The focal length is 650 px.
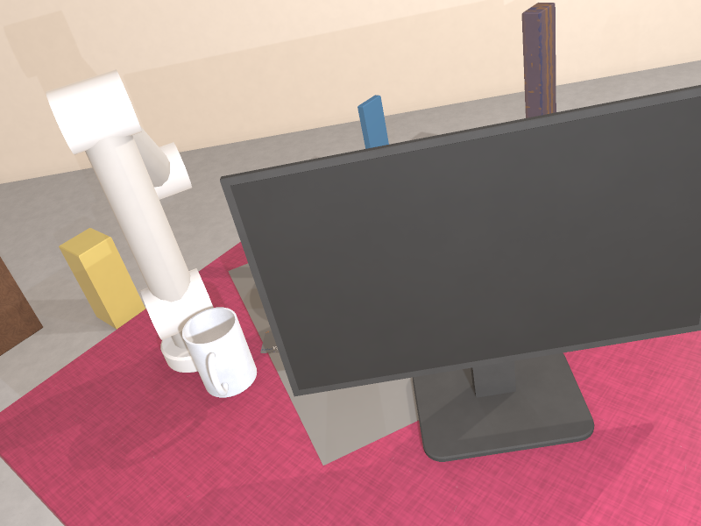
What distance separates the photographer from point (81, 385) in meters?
1.094

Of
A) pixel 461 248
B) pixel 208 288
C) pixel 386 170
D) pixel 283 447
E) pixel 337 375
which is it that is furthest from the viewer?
pixel 208 288

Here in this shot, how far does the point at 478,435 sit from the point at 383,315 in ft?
0.690

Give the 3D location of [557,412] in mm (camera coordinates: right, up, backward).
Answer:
(271, -195, -851)

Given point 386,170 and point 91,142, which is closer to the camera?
point 386,170

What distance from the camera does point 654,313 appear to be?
2.651 ft

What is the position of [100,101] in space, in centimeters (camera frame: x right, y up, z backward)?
(-32.0, 20.7, -83.4)

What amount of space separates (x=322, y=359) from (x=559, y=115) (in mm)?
408

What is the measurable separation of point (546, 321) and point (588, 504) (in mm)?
216

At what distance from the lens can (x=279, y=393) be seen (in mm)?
991

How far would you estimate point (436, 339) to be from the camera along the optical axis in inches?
32.27

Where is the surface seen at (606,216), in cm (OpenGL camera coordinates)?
(28.5, 5.1, -72.5)

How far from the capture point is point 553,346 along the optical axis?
0.834 m

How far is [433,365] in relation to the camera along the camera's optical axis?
0.845 meters

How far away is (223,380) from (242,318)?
0.191 m

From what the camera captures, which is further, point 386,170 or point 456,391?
point 456,391

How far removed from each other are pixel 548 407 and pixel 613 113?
398 millimetres

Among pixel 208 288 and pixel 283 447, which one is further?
pixel 208 288

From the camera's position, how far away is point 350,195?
27.47 inches

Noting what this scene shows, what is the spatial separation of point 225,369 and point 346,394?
185mm

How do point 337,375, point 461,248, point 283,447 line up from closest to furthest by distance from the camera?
point 461,248, point 337,375, point 283,447

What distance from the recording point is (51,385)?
110.9 centimetres

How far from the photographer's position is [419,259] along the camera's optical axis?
0.748 metres
